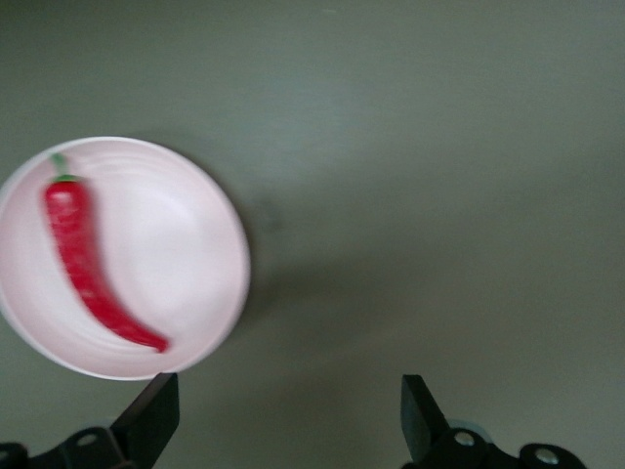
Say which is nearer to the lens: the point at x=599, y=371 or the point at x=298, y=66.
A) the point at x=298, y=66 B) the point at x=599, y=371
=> A
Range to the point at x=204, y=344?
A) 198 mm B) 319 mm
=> B
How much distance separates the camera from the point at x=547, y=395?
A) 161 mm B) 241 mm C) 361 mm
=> C
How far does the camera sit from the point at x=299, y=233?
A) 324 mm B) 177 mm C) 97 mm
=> A
